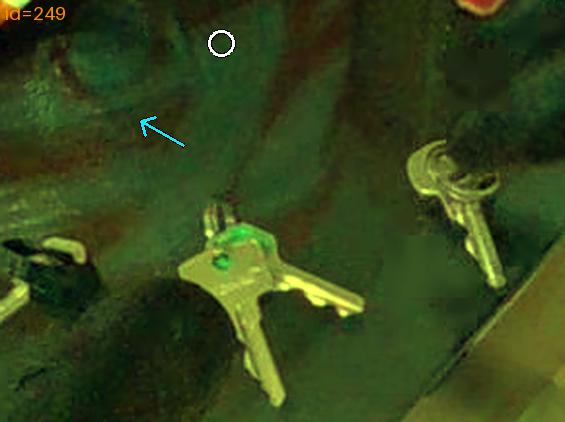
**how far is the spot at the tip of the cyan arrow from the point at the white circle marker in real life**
around 4.2 centimetres

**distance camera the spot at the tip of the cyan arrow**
around 28.6 centimetres

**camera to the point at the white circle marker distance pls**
around 30.0 centimetres

